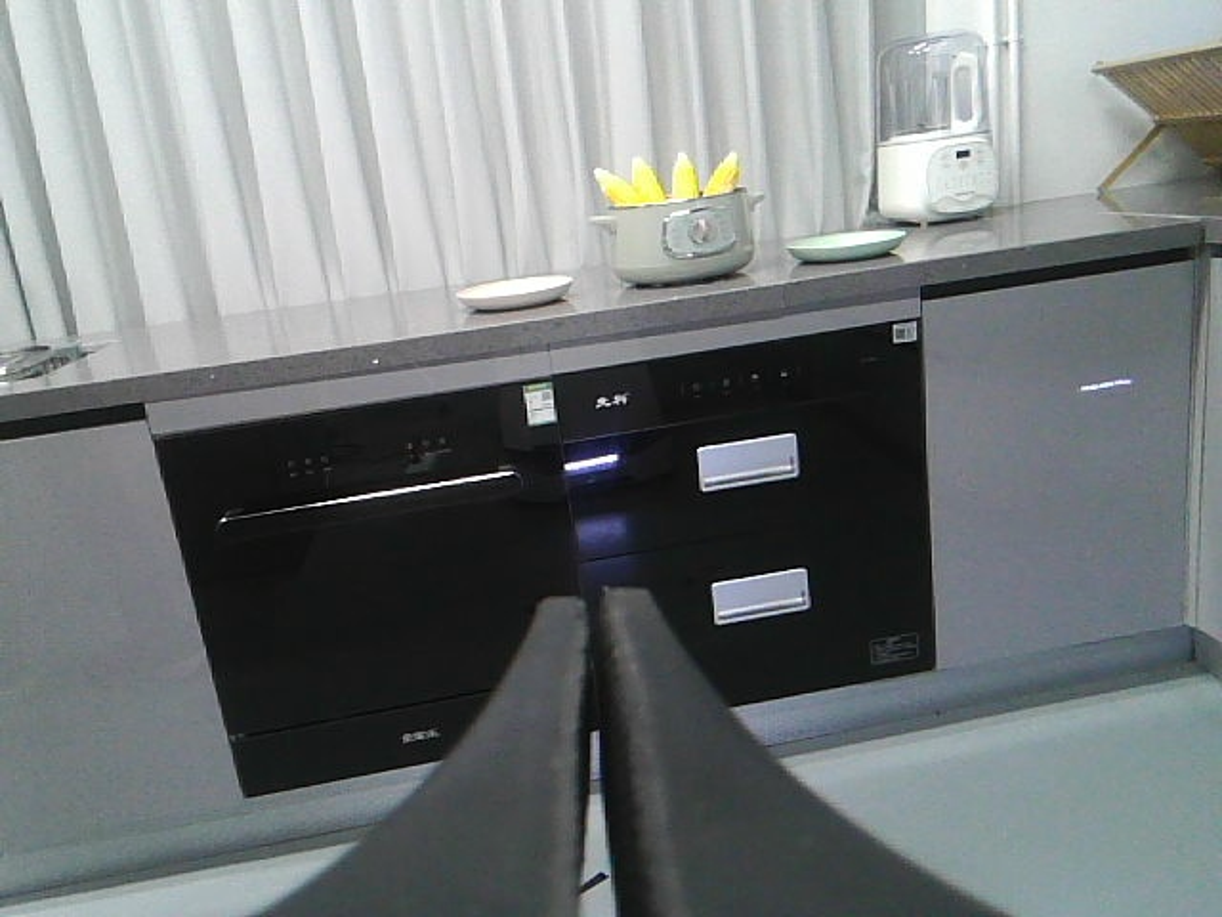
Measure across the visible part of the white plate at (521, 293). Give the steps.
Actual size ~ 18.3 cm
Edges: (457, 300), (569, 288)
Size in pixels = sqrt((569 - 457)**2 + (300 - 288)**2) = 113 px
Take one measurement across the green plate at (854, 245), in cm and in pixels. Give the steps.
Actual size ~ 18.2 cm
Edges: (789, 253), (903, 240)
Size in pixels = sqrt((903 - 789)**2 + (253 - 240)**2) = 115 px
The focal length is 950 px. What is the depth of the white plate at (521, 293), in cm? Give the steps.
Distance from the camera = focal length * actual size / size in pixels = 950 * 18.3 / 113 = 153.8 cm
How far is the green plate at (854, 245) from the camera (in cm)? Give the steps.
Distance from the camera = focal length * actual size / size in pixels = 950 * 18.2 / 115 = 150.3 cm
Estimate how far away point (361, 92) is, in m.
1.91
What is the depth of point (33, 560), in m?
1.41
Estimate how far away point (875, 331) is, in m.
1.50
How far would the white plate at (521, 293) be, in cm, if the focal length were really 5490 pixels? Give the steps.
Distance from the camera = focal length * actual size / size in pixels = 5490 * 18.3 / 113 = 889.1 cm
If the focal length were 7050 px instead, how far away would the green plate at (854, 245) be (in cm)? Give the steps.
Distance from the camera = focal length * actual size / size in pixels = 7050 * 18.2 / 115 = 1115.7 cm
